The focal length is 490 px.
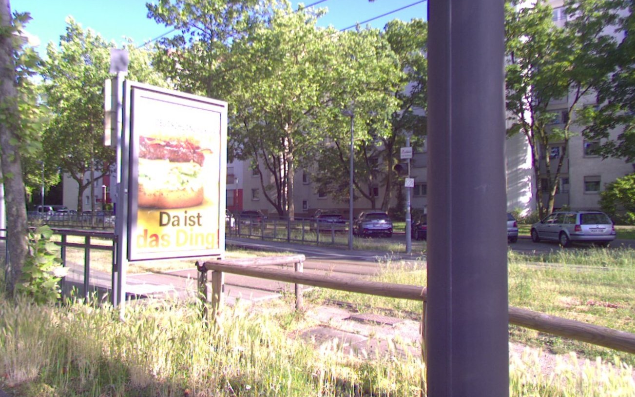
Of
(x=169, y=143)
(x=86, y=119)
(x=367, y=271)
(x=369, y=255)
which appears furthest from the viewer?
(x=86, y=119)

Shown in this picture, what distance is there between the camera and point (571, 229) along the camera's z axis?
2004cm

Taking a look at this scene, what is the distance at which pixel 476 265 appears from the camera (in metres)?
11.3

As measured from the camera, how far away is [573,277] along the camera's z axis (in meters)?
9.78

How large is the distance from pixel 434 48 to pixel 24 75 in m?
5.06

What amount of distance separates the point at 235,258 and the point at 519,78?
3669 millimetres

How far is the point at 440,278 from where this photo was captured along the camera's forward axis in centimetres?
884

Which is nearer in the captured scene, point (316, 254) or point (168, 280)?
point (168, 280)

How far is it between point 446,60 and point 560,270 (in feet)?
32.6

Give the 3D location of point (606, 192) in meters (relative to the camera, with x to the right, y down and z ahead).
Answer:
(19.85, -0.41, 34.77)

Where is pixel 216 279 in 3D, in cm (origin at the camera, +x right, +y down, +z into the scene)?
(-203, 157, 960)

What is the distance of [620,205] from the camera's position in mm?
38158

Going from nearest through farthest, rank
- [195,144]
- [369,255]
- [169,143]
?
[169,143] → [195,144] → [369,255]

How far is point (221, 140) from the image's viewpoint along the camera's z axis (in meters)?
6.19

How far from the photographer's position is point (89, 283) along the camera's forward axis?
8686 millimetres

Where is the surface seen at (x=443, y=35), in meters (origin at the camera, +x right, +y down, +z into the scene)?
(0.53, -0.67, 2.09)

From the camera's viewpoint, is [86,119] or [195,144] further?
[86,119]

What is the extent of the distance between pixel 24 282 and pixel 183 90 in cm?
510

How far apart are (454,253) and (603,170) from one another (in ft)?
99.1

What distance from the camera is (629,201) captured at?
124 feet

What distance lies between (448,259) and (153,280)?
315 inches

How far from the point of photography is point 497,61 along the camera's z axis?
6.46 ft

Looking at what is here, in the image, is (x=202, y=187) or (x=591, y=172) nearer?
(x=202, y=187)
